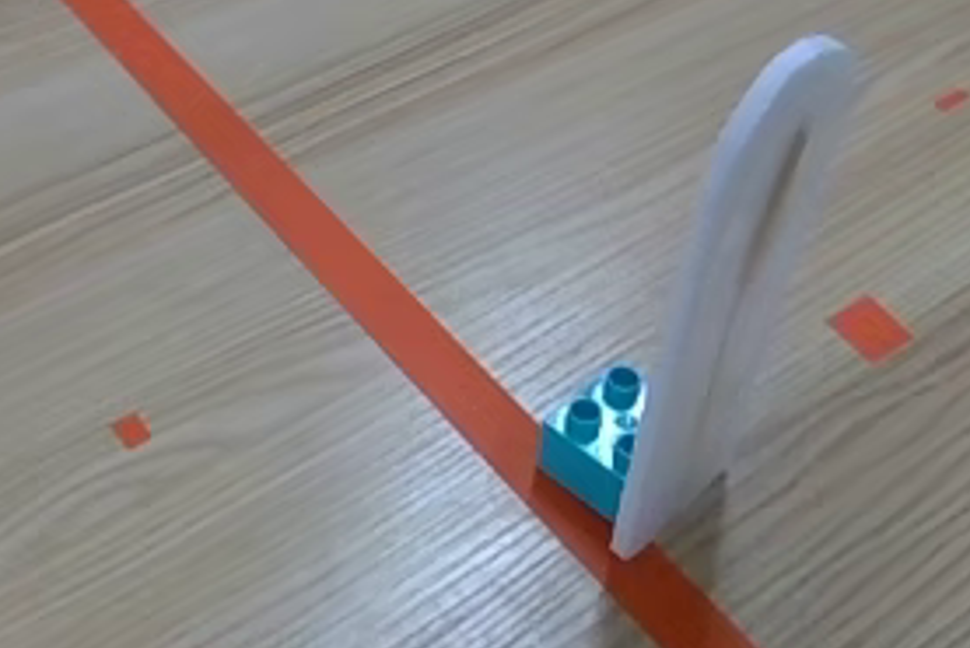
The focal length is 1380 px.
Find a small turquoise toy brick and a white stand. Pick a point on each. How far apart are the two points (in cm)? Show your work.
Small turquoise toy brick: pixel (590, 436), depth ≈ 35.7 cm
White stand: pixel (782, 131), depth ≈ 27.0 cm
Difference in the image plane ≈ 6.9 cm
Depth difference = 35.7 - 27.0 = 8.7 cm
Straight-line distance = sqrt(difference in the image plane^2 + depth difference^2) = sqrt(6.9^2 + 8.7^2) = 11.1 cm
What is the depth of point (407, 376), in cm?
39.1
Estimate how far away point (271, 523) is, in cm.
35.8
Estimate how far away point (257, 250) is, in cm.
42.0
